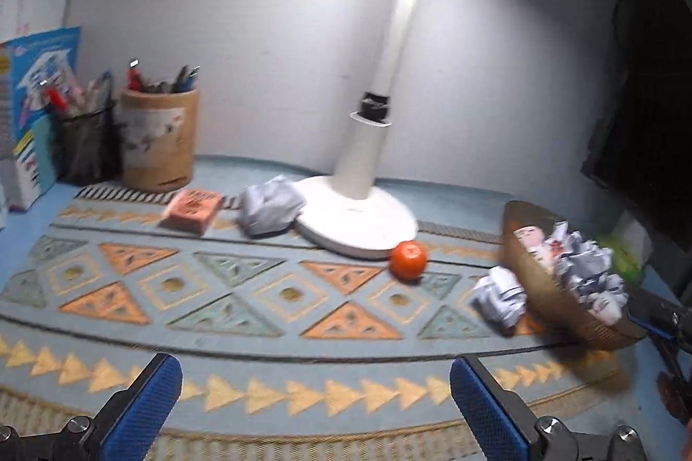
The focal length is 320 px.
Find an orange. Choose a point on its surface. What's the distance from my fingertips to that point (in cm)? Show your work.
Where the fingertips would meet: pixel (313, 346), depth ≈ 13.1 cm
Orange: pixel (407, 260), depth ≈ 29.7 cm
Ahead = object depth − fingertip depth = 29.7 − 13.1 = 16.6 cm
Right of the fingertips ≈ 9.0 cm
Down from the fingertips ≈ -3.8 cm
Straight-line distance = √(ahead² + right² + down²) = √(16.6² + 9.0² + (-3.8)²) = 19.3 cm
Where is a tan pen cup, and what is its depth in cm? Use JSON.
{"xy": [159, 139], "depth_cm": 30.4}
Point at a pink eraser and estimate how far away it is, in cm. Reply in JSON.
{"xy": [192, 210], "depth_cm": 29.6}
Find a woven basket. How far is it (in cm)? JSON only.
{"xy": [545, 275], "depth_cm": 25.3}
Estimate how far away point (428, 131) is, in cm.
41.7
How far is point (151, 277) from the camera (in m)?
0.247
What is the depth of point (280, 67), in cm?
34.9
